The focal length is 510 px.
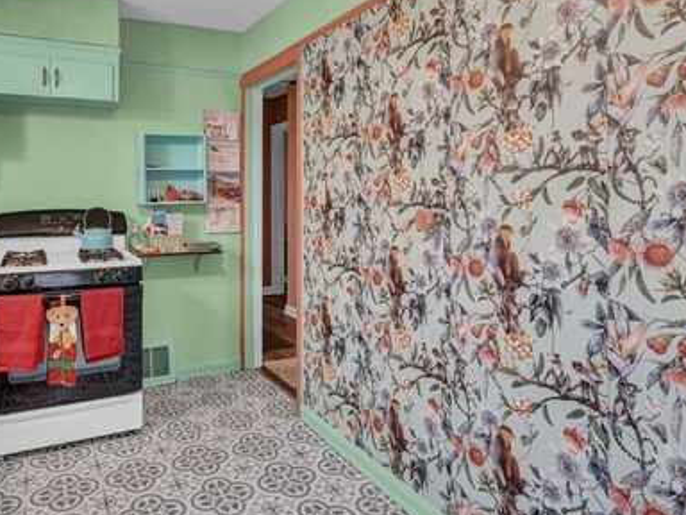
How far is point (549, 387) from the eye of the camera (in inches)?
63.2

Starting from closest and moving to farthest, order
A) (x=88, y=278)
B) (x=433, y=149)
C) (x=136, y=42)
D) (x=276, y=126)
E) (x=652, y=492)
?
(x=652, y=492) → (x=433, y=149) → (x=88, y=278) → (x=136, y=42) → (x=276, y=126)

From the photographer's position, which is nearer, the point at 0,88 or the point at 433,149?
the point at 433,149

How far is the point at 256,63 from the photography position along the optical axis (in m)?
3.25

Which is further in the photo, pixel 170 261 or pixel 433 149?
pixel 170 261

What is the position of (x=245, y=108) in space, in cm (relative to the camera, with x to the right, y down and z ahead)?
(-69, -105, 346)

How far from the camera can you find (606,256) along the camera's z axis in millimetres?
1425

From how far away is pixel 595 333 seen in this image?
1.47 m

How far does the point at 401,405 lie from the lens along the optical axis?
7.20 feet

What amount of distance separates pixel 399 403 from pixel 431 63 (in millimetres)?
1350

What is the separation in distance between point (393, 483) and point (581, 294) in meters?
1.22

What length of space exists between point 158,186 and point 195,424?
5.00 feet

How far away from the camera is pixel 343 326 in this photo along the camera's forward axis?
8.34 feet

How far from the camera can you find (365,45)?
224 cm

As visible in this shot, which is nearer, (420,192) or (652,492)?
(652,492)

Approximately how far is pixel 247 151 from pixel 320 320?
56.8 inches

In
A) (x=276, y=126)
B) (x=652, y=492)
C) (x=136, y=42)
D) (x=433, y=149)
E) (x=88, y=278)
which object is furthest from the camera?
(x=276, y=126)

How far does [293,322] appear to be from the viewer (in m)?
4.87

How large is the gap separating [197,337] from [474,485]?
85.3 inches

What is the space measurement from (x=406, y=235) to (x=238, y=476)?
4.33 ft

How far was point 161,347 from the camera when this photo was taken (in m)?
3.34

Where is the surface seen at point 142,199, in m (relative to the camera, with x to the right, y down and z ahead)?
(-1.29, -0.37, 3.11)

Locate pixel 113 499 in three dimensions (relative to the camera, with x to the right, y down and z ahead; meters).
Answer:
(-0.97, 1.01, 2.11)
